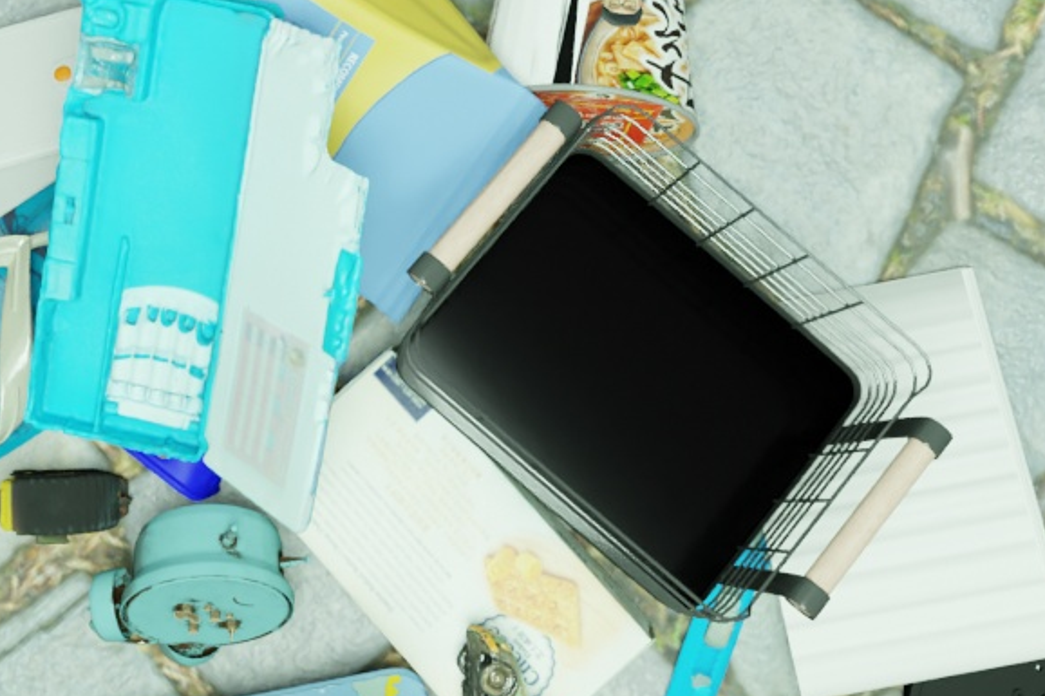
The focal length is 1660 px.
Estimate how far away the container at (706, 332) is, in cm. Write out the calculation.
Edge pixels: (470, 209), (867, 546)
True size ≈ 25.5 cm
Size in pixels = sqrt((867 - 470)^2 + (546 - 209)^2) = 521 px
Depth = focal length * true size / size in pixels = 1660 * 25.5 / 521 = 81.2 cm
